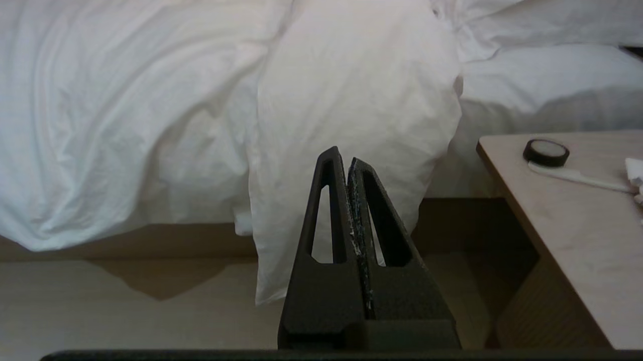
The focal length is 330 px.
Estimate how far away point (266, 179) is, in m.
0.476
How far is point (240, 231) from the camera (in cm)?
63.4
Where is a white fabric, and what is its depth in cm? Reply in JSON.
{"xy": [358, 94], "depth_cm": 47.8}
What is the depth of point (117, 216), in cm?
52.1
